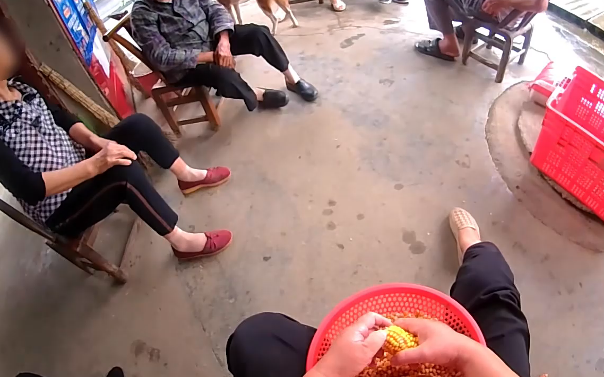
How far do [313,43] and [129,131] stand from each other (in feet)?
4.51

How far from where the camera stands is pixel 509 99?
4.499 feet

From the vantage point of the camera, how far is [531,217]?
3.269 ft

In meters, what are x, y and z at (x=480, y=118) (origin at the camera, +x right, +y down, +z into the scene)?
(0.838, -0.337, 1.359)

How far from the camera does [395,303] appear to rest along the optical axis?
1.916 feet

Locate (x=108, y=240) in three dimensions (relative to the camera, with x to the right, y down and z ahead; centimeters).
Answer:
(-86.2, 22.7, 125.4)

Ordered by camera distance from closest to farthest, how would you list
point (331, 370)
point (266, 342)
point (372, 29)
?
point (331, 370) → point (266, 342) → point (372, 29)

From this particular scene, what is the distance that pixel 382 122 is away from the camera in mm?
1422

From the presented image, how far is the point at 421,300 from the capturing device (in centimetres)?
56.9

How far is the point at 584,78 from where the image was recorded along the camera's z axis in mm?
923

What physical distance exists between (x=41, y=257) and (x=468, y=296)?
1.93 metres

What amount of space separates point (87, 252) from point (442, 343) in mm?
1151

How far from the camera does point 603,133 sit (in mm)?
983

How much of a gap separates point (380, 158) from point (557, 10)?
3.30 m

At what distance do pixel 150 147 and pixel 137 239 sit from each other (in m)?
0.41

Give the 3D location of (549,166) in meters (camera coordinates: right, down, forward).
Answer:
(0.958, -0.087, 1.004)

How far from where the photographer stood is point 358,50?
185.1cm

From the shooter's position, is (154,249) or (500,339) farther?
(154,249)

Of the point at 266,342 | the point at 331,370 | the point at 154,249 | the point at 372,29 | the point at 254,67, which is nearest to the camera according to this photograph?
the point at 331,370

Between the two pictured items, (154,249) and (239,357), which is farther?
(154,249)

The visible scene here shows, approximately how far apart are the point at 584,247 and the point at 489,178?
49.0 cm

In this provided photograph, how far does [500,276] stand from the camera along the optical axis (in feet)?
1.71
